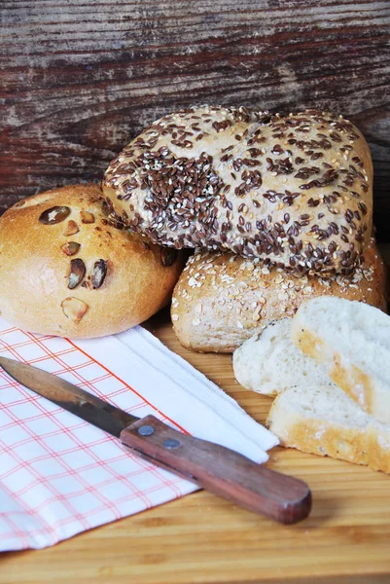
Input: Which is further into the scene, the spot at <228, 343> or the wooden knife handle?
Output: The spot at <228, 343>
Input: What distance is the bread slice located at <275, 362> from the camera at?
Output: 0.478 metres
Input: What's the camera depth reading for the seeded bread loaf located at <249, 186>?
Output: 0.501 metres
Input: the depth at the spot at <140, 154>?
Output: 0.534 metres
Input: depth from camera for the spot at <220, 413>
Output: 0.477 metres
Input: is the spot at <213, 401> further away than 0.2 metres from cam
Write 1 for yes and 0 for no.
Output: 1
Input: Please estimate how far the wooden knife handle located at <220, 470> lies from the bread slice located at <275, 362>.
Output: 0.076 metres
